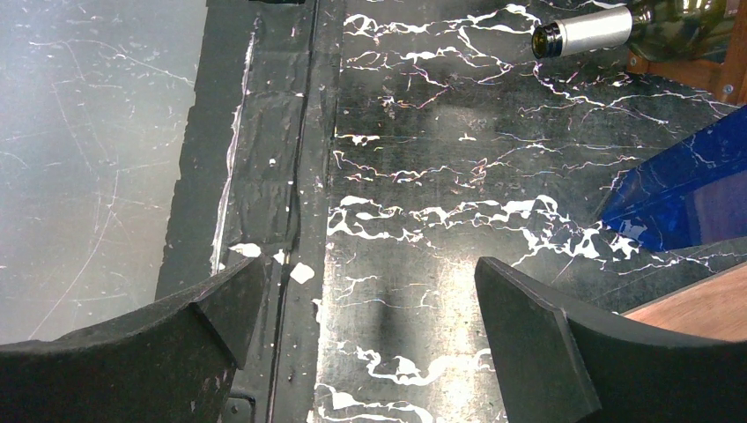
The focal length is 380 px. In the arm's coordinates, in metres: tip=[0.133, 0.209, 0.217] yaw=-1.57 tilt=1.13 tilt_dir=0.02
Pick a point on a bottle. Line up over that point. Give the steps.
Bottle: pixel (670, 30)
Spot straight below the gripper: (376, 292)
Gap right in the image ~ 0.232 m
Gap up in the image ~ 0.193 m
Image right, in the arm's axes = (cos(yaw), sin(yaw)) = (cos(-1.57), sin(-1.57)) = (0.001, -1.000)
Image up, in the arm's axes = (-sin(yaw), cos(yaw)) = (1.000, 0.001)
Move = gap right * image right + gap up * image up = 0.232 * (0.001, -1.000) + 0.193 * (1.000, 0.001) = (0.193, -0.232) m
Target = tip + move = (0.133, 0.209) + (0.193, -0.232) = (0.326, -0.023) m
Distance to move = sqrt(0.193**2 + (-0.232)**2) = 0.302 m
Lined up before the move (within 0.02 m)? 0.302 >= 0.02, so no
